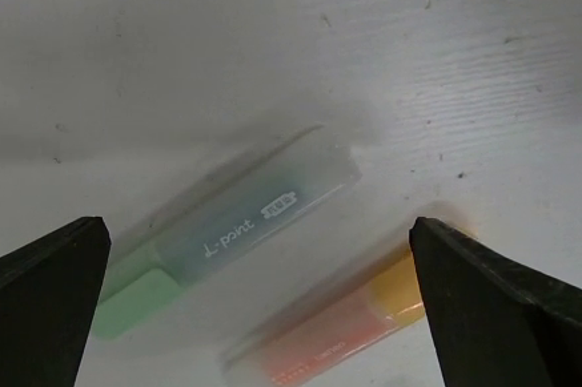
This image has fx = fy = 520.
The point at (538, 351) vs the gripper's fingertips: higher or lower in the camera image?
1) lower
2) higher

1

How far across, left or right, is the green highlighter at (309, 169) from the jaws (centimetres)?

1.6 centimetres to the right

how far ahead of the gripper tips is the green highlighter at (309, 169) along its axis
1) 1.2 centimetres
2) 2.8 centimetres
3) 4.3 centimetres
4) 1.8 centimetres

2

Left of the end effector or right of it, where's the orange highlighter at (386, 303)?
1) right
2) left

1

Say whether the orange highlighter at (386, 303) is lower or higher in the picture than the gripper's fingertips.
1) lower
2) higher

1

